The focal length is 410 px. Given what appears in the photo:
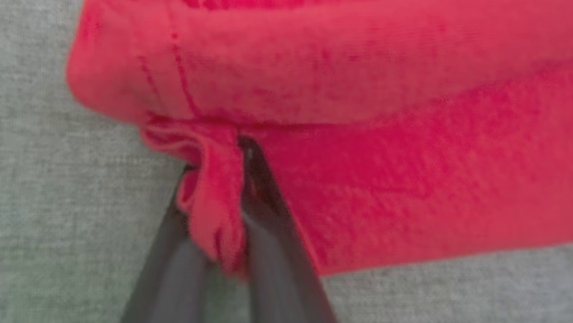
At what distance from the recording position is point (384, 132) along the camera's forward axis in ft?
0.32

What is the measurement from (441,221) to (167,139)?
0.214 feet

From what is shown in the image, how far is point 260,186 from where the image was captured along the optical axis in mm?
83

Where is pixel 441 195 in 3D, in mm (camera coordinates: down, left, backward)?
(8, -36, -100)

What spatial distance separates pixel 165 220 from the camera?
0.08 meters

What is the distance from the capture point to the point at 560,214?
107mm

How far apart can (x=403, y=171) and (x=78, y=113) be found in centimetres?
7.4

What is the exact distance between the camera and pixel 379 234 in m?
0.10

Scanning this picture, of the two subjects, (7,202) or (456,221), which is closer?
(7,202)

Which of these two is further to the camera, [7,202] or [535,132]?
[535,132]

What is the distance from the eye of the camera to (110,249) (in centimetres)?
8.4

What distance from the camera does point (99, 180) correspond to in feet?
0.28

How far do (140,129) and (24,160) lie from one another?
0.03 meters

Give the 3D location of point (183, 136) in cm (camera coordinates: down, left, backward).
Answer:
(-0.5, 2.2, -8.3)

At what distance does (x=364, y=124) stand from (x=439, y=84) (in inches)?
0.79

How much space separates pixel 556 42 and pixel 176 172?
0.10 m

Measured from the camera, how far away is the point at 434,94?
100 millimetres

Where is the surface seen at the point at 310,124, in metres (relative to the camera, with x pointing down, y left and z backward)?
(-0.008, -0.005, -0.094)

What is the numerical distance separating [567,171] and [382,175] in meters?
0.05

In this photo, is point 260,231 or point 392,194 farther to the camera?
point 392,194

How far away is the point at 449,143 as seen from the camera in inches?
4.00
